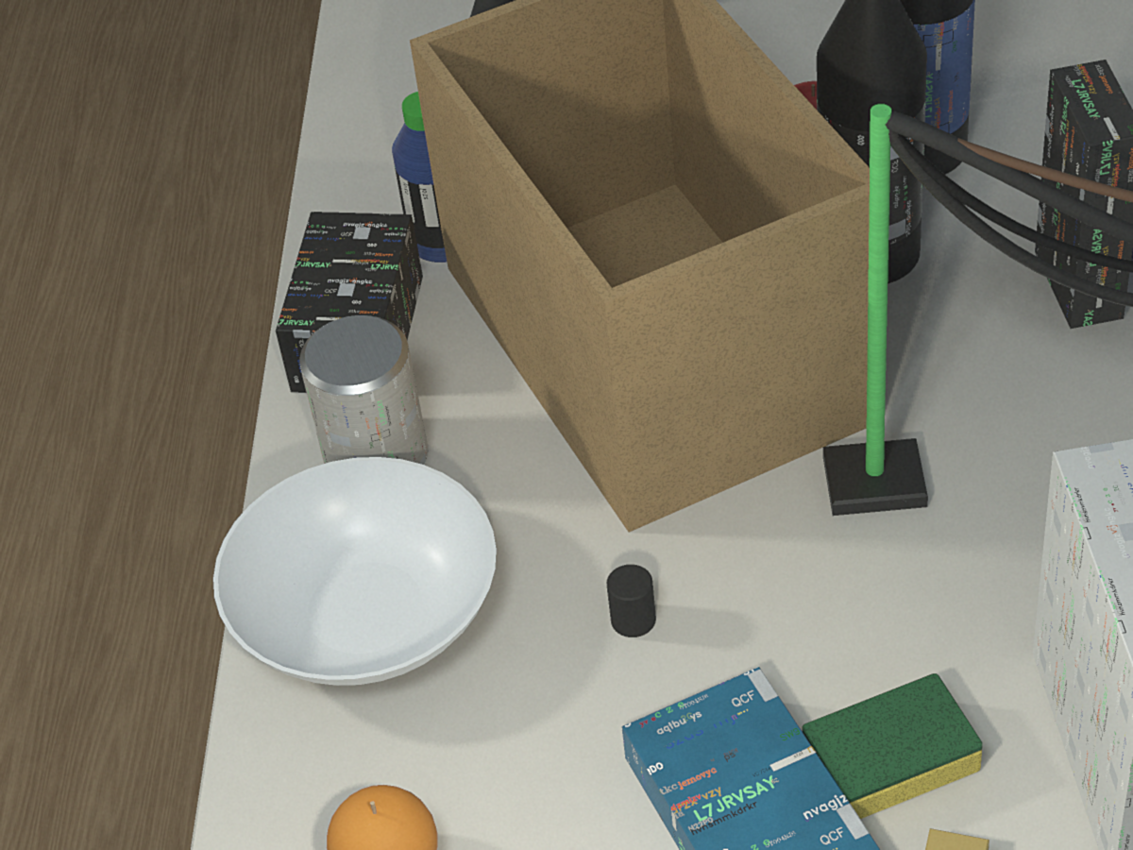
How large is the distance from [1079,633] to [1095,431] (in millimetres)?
294

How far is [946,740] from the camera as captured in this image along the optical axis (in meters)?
1.439

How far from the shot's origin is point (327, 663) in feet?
5.078

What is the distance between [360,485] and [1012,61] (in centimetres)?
66.7

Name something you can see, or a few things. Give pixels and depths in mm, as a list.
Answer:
- bowl (355, 570): 1601 mm
- box (348, 279): 1705 mm

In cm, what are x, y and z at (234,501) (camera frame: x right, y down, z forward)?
(-36.5, 8.5, 260.2)

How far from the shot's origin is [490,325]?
5.718 ft

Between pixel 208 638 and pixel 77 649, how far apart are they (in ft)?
0.453

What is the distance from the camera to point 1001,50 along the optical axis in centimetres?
191.5

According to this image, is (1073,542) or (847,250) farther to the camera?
(847,250)

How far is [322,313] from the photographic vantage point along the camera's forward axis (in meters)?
1.683

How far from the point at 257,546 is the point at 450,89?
13.15 inches

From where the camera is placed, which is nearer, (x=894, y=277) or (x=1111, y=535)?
(x=1111, y=535)

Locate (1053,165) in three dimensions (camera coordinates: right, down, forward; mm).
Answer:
(342, -182, 1664)

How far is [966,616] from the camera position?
153.7cm

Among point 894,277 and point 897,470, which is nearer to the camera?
point 897,470

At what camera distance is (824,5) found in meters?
1.973

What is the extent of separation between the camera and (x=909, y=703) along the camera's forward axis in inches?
57.46
